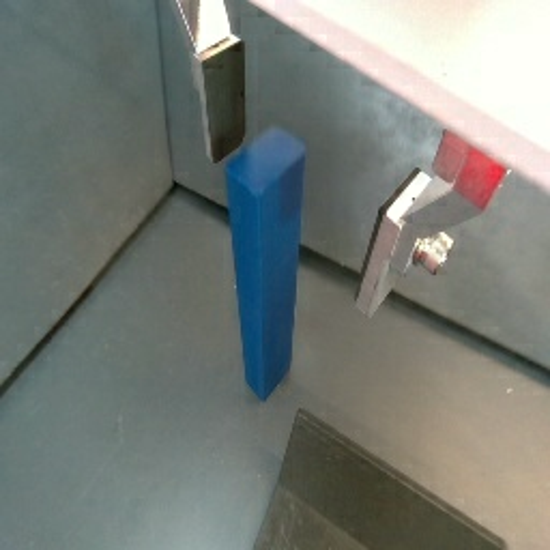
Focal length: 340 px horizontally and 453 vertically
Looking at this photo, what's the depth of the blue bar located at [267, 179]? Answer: I'd say 0.139 m.
